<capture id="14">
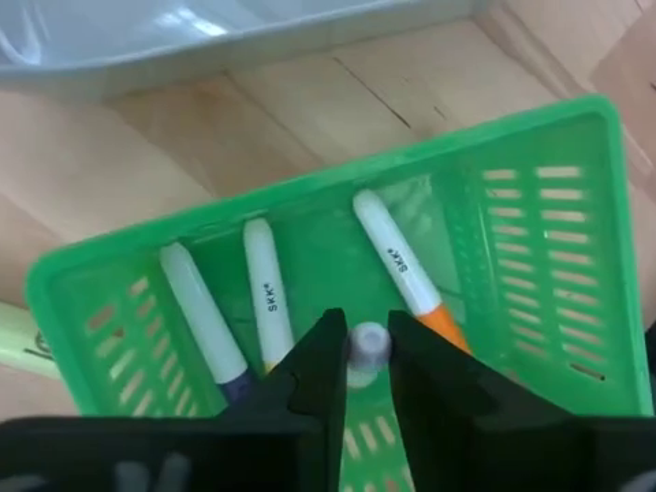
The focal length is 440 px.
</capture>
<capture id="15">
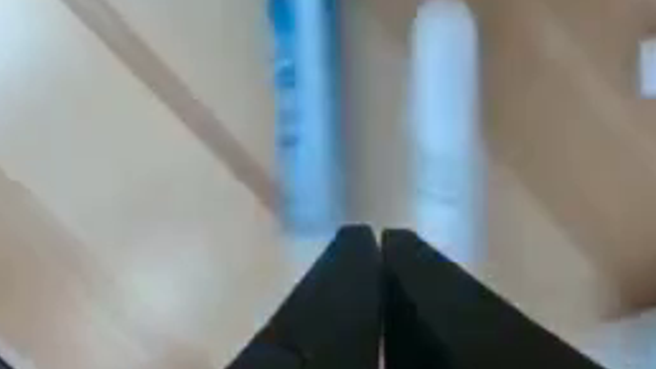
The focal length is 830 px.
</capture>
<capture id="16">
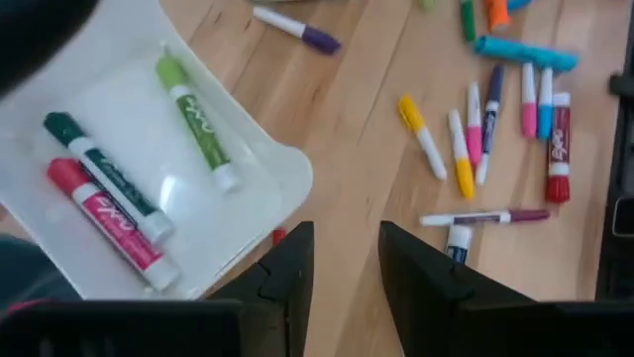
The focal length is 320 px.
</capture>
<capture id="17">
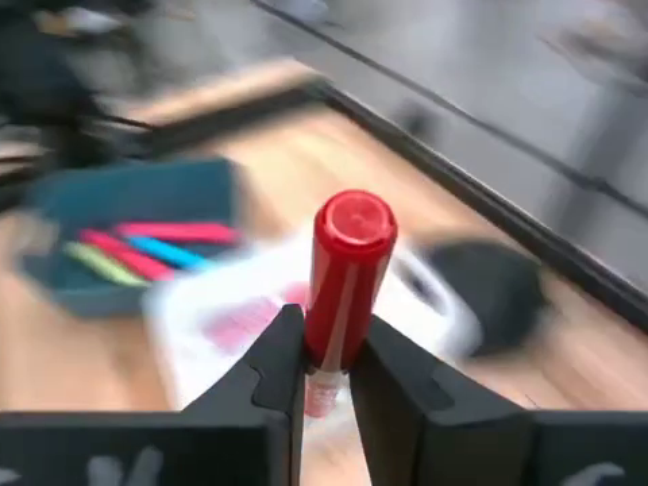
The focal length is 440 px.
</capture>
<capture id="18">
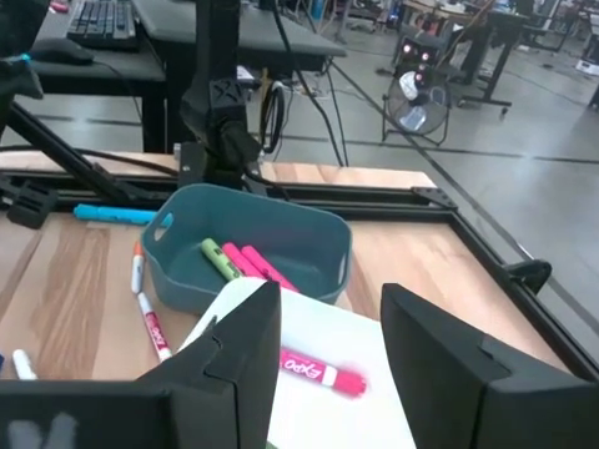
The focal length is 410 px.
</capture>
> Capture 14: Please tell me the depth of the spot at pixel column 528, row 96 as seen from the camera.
170 mm
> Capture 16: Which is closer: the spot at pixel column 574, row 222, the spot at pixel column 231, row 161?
The spot at pixel column 231, row 161
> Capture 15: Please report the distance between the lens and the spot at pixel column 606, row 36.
125 mm
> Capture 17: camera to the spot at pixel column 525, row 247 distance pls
459 mm
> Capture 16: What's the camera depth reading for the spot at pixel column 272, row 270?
71 mm
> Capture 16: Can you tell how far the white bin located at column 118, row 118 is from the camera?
251 mm
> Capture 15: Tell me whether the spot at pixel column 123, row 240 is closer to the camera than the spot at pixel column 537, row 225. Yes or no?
No
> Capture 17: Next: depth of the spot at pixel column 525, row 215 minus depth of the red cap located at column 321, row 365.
385 mm
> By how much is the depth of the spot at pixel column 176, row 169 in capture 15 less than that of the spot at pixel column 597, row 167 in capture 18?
3629 mm
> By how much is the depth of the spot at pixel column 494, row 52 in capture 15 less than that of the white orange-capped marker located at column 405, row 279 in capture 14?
27 mm
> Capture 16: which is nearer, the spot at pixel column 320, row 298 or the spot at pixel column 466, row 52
The spot at pixel column 320, row 298
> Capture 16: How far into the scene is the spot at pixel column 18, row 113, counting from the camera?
238 mm
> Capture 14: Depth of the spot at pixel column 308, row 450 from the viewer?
44 mm
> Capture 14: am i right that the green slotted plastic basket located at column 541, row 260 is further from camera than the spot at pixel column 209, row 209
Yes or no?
Yes
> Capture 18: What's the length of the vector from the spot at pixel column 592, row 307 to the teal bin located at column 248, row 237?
2238 mm
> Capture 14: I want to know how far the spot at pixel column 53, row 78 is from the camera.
139 mm
